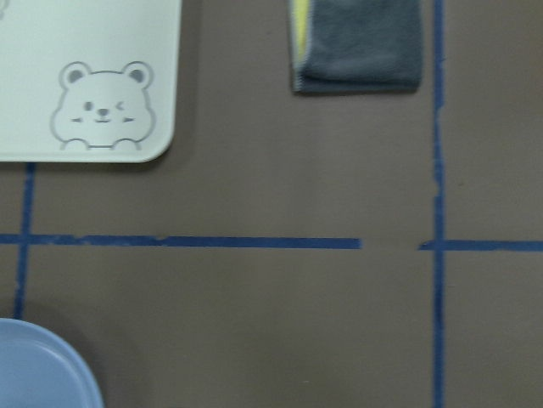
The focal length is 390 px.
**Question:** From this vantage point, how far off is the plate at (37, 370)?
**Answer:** around 36.5 cm

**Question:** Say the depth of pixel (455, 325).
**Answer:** around 35.9 cm

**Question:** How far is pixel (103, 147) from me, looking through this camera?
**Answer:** around 38.4 cm

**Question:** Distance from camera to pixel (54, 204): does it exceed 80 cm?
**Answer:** no

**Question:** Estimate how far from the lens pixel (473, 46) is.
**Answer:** around 38.3 cm

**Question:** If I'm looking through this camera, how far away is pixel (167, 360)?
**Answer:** around 36.5 cm

